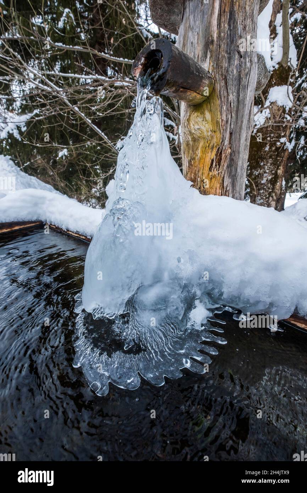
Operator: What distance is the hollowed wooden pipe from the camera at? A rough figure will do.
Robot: 0.70 metres.
